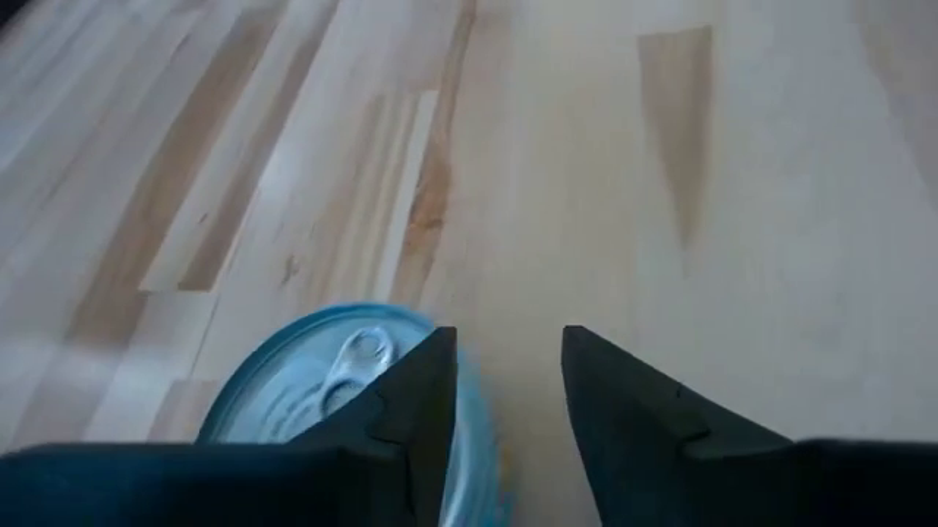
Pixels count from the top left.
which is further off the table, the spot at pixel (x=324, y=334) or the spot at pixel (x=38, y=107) spot at pixel (x=324, y=334)
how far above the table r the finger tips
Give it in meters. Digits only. 0.045
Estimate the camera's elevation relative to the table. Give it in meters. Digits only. 0.149
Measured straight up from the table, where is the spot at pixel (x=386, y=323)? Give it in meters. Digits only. 0.019
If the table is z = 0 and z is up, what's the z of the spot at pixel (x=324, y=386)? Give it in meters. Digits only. 0.024
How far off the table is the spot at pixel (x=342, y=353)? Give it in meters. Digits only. 0.023
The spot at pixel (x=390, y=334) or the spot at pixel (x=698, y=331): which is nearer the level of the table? spot at pixel (x=698, y=331)
